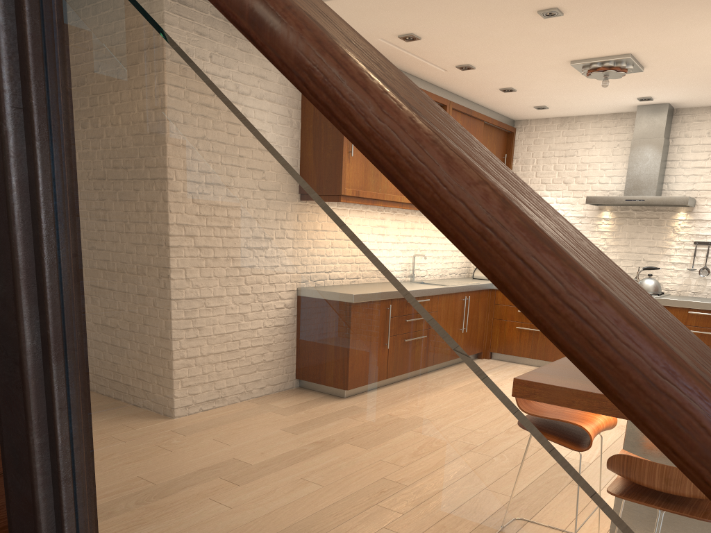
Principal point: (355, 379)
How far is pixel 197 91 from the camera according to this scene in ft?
1.71

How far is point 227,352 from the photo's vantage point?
553 mm

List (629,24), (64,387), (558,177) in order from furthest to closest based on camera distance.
(558,177) > (629,24) > (64,387)

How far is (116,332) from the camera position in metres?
0.66

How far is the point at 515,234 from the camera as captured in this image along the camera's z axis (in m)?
0.33

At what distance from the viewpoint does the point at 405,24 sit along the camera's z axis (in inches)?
163

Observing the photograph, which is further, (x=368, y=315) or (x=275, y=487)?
(x=275, y=487)

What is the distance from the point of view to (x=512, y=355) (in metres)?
7.19

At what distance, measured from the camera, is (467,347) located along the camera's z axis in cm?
692

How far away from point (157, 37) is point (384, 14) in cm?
403

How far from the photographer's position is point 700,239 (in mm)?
6314

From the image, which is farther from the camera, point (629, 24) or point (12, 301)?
point (629, 24)

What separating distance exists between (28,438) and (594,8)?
4206mm

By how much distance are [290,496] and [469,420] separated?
195mm

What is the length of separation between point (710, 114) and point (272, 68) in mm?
4454

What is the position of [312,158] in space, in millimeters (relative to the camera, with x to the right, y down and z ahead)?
(-352, -1822, 4994)

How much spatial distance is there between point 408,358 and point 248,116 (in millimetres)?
4643

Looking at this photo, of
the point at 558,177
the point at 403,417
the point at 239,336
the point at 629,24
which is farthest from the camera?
the point at 558,177

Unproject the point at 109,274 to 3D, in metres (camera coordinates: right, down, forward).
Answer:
(-0.26, -0.11, 0.65)

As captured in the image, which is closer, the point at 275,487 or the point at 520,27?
the point at 275,487

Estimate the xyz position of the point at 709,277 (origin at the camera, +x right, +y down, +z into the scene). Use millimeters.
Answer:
(3696, -1066, 6324)

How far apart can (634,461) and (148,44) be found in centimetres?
182

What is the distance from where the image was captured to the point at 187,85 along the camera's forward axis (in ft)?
1.73
